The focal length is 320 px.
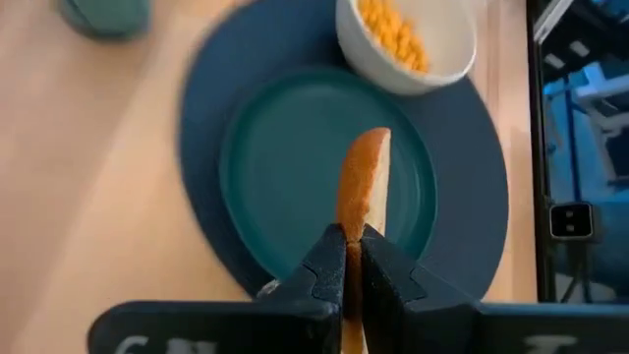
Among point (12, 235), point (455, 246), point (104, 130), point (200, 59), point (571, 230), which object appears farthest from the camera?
point (571, 230)

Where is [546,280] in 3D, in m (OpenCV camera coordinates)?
(0.282, 0.123, 0.386)

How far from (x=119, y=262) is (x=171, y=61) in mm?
159

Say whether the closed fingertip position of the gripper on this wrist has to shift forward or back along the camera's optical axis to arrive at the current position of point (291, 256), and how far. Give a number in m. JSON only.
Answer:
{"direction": "forward", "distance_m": 0.132}

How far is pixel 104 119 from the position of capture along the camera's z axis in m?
0.226

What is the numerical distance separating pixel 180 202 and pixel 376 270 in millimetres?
199

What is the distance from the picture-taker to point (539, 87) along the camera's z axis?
0.490 metres

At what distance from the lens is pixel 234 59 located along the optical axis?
0.277 metres

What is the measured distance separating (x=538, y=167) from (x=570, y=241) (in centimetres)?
10.4

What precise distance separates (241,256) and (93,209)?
0.340 feet

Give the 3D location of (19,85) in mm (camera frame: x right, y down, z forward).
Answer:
(-198, -63, 210)

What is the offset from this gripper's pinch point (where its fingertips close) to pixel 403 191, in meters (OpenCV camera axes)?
(0.071, -0.009, 0.192)

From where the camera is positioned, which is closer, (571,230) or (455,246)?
(455,246)

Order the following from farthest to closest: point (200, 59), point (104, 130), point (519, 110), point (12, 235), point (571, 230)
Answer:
point (519, 110) → point (571, 230) → point (200, 59) → point (104, 130) → point (12, 235)

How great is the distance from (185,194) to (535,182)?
43.9cm

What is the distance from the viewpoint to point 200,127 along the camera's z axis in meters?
0.250

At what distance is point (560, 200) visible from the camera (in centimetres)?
43.0

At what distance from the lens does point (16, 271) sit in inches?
7.39

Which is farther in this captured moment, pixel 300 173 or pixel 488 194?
pixel 488 194

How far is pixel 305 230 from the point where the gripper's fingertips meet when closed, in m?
0.147

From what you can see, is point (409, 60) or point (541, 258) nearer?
point (409, 60)

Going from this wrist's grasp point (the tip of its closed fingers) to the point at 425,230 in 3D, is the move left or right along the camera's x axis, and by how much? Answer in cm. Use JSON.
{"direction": "right", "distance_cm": 8.9}

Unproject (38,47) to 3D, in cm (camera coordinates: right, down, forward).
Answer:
(-19.4, -9.2, 21.9)

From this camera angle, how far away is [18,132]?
204mm

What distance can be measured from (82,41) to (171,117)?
81mm

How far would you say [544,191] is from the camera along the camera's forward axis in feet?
1.384

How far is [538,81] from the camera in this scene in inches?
19.44
